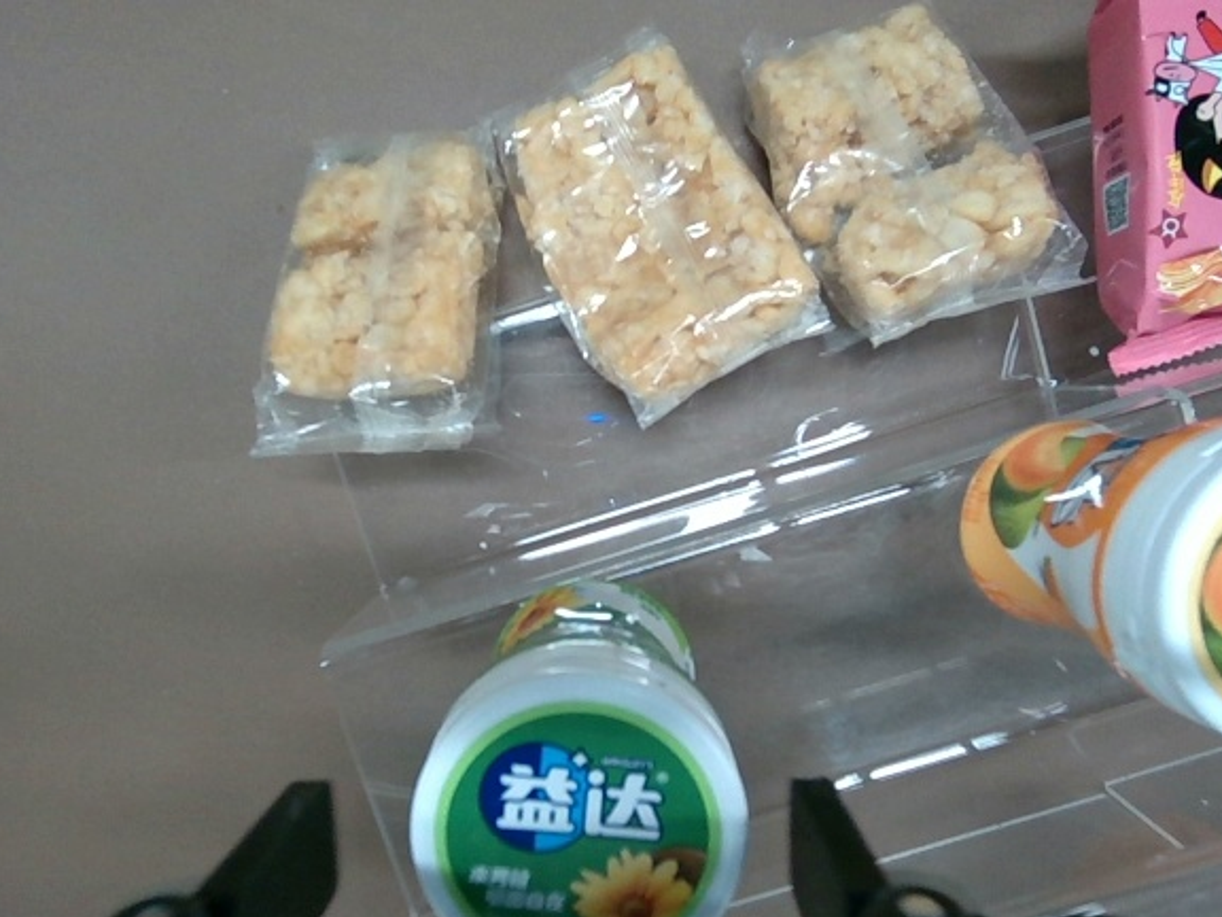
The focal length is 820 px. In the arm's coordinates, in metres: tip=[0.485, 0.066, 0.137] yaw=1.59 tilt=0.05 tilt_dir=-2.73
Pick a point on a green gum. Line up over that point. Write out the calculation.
Green gum: at (578, 807)
Spot straight below the gripper: (569, 791)
Offset right in the picture ≈ 0.003 m
Offset up in the picture ≈ 0.009 m
Picture right, in the arm's axes = (cos(yaw), sin(yaw)) = (cos(1.59), sin(1.59)) = (-0.019, 1.000)
Picture up, in the arm's axes = (-sin(yaw), cos(yaw)) = (-1.000, -0.019)
Move = offset right × picture right + offset up × picture up = 0.003 × (-0.019, 1.000) + 0.009 × (-1.000, -0.019) = (-0.009, 0.003) m
Goal = tip + move = (0.485, 0.066) + (-0.009, 0.003) = (0.476, 0.069) m
Length of the move = √((-0.009)² + 0.003²) = 0.009 m
Lined up before moving (within 0.02 m)? 0.009 < 0.02, so yes
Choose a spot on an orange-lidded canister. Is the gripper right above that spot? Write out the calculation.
Orange-lidded canister: at (1174, 572)
Spot straight below the gripper: (569, 791)
Offset right in the picture ≈ 0.098 m
Offset up in the picture ≈ 0.044 m
Picture right, in the arm's axes = (cos(yaw), sin(yaw)) = (cos(1.59), sin(1.59)) = (-0.019, 1.000)
Picture up, in the arm's axes = (-sin(yaw), cos(yaw)) = (-1.000, -0.019)
Move = offset right × picture right + offset up × picture up = 0.098 × (-0.019, 1.000) + 0.044 × (-1.000, -0.019) = (-0.046, 0.097) m
Goal = tip + move = (0.485, 0.066) + (-0.046, 0.097) = (0.439, 0.163) m
Length of the move = √((-0.046)² + 0.097²) = 0.107 m
Lined up (within 0.02 m)? 0.107 ≥ 0.02, so no
